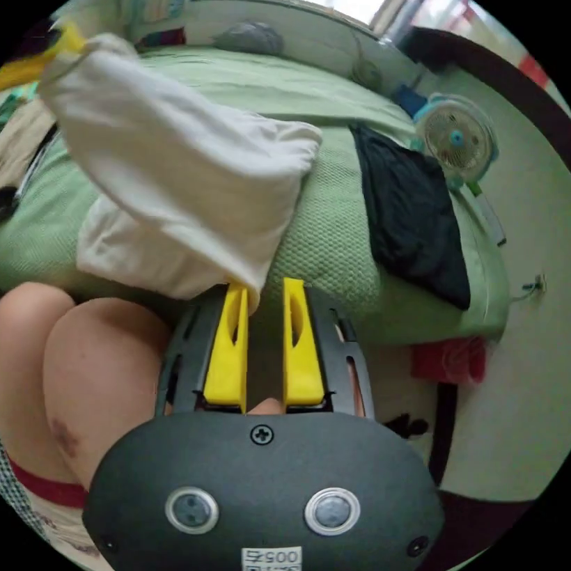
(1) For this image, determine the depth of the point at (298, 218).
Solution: around 21.0 centimeters
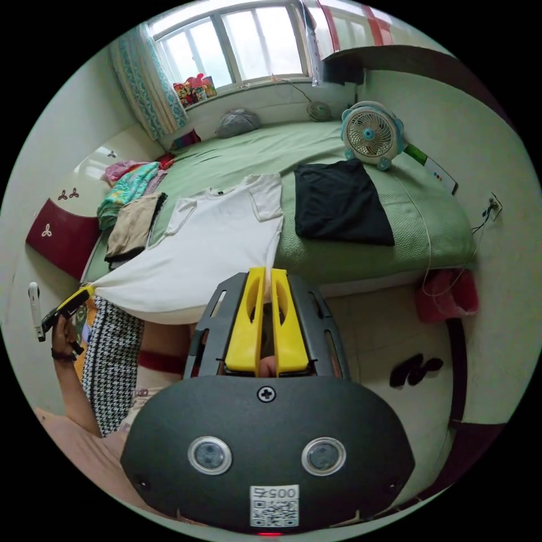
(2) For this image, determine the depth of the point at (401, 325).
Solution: around 61.9 centimeters
